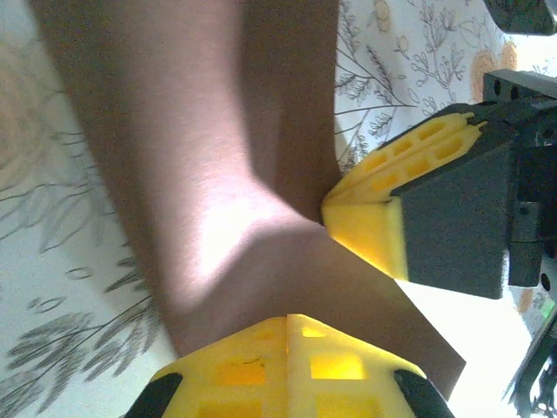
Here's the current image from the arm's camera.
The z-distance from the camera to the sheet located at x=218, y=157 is 0.11m.
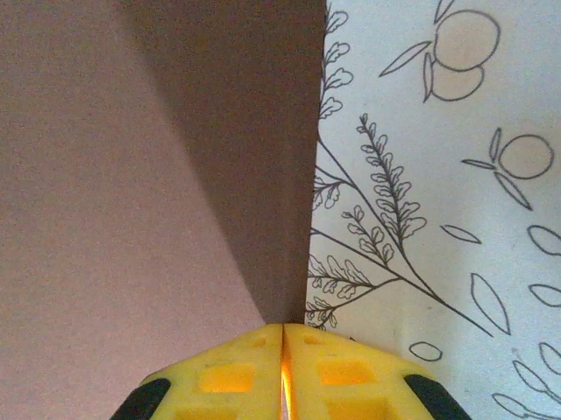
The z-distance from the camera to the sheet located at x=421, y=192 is 0.06m.
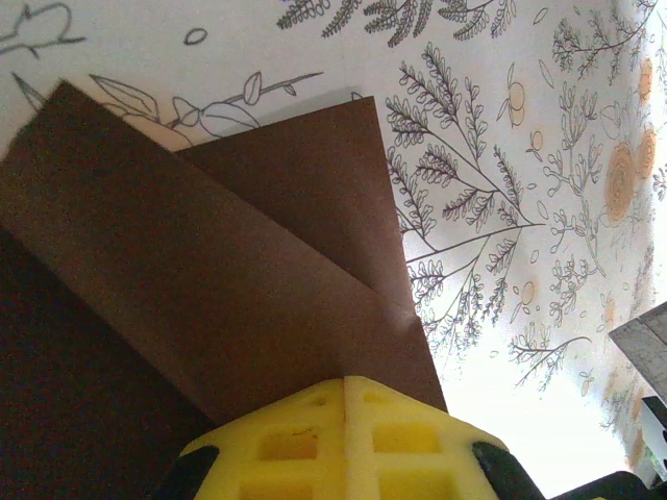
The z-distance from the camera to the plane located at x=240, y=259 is 0.07m.
